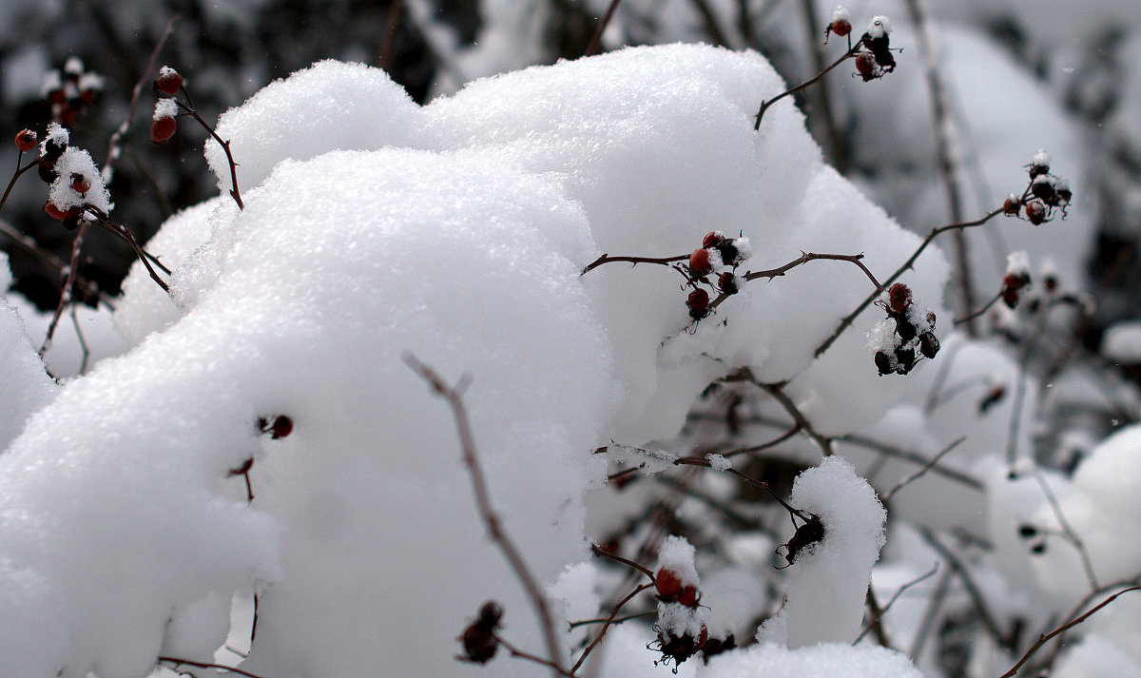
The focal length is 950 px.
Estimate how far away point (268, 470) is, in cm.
29.2
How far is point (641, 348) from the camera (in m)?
0.360
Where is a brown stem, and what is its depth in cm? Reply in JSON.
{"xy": [897, 274], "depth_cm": 40.2}
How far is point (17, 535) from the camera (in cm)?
25.6
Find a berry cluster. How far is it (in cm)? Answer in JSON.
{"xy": [678, 604], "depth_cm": 31.0}
